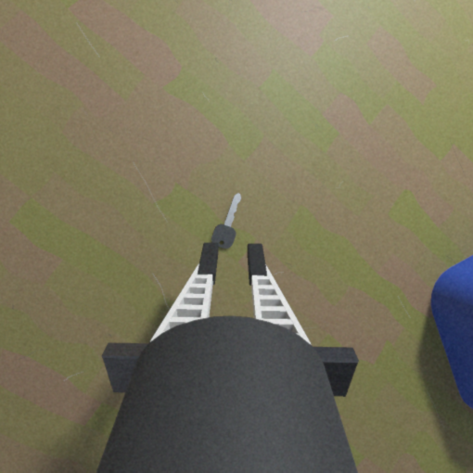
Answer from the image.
- the spot at x=319, y=329 up/down offset (gripper frame) (mm; use signs: + is down): 110
- lateral move to align with the key at x=226, y=228 (mm; positive means right): -6
- the spot at x=319, y=329 lateral side relative to the gripper: right
- the spot at x=0, y=8 horizontal side vs hand: left
